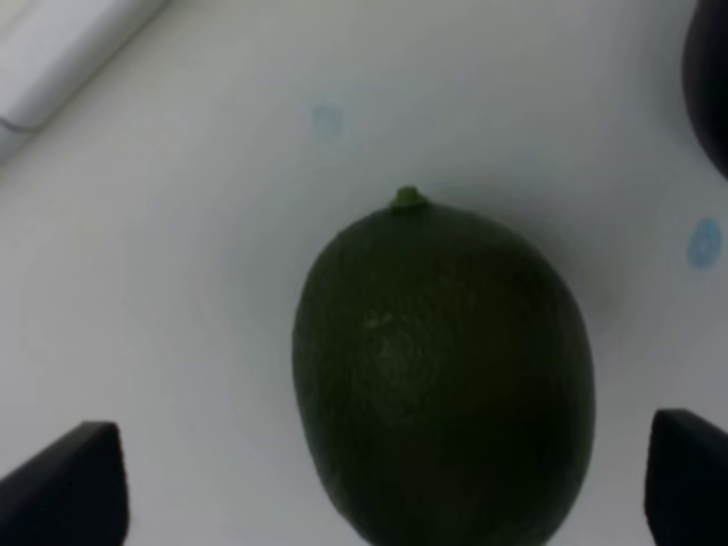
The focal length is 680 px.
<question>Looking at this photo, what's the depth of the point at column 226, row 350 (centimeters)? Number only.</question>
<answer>18</answer>
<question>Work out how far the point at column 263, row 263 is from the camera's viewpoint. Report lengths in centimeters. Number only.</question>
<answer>17</answer>
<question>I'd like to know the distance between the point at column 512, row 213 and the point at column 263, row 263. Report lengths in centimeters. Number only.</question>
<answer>6</answer>
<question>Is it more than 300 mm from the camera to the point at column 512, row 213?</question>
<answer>No</answer>
